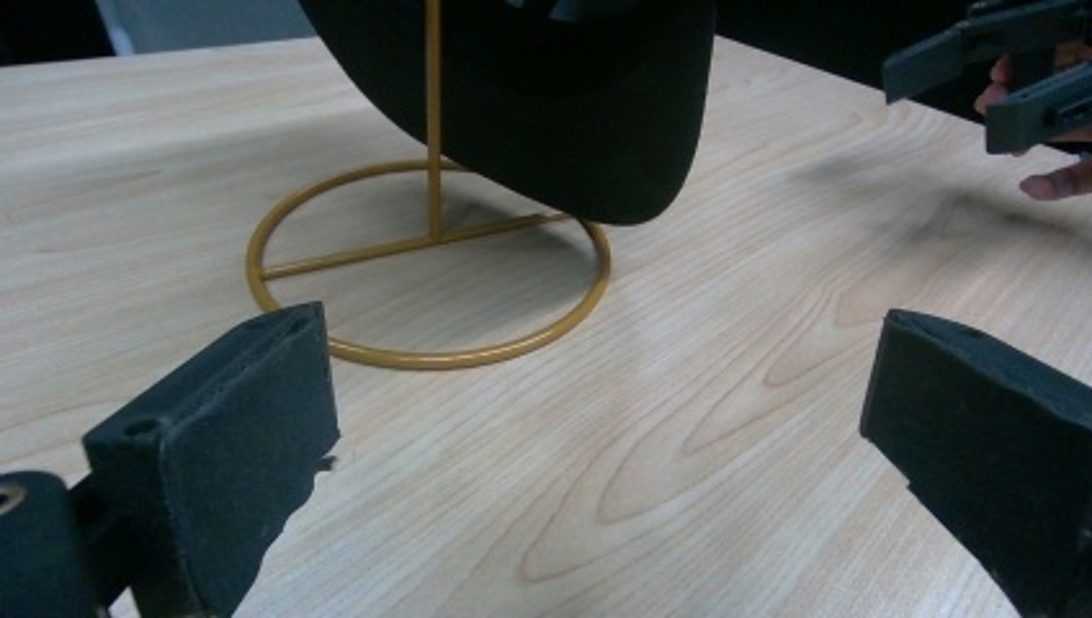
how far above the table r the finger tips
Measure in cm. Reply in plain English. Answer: The tool tip's height over the table is 6.9 cm.
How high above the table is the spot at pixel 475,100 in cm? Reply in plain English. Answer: Measured up from the table, the spot at pixel 475,100 is at 7.0 cm.
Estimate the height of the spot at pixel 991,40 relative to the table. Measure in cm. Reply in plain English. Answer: The spot at pixel 991,40 is 9.1 cm above the table.
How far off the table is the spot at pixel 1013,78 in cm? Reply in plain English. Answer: Relative to the table, the height of the spot at pixel 1013,78 is 7.5 cm.
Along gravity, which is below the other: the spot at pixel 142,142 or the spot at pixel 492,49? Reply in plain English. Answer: The one that's lower is the spot at pixel 142,142.
